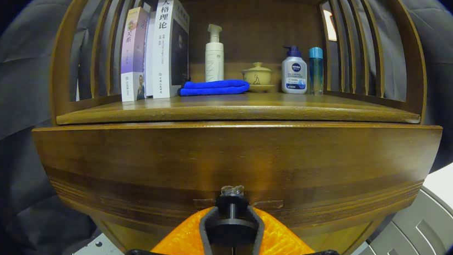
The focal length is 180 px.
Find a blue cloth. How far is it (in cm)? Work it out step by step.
Position in the image: (221, 87)
Opposite edges: (180, 89), (249, 86)
Apparent size = √((249 - 180)² + (89 - 86)²) = 69 px
True size ≈ 13.3 cm
Distance = focal length · true size / apparent size = 180 · 13.3 / 69 = 34.7 cm
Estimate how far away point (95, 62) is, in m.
0.227
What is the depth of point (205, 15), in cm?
40.3
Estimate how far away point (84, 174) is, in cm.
15.5
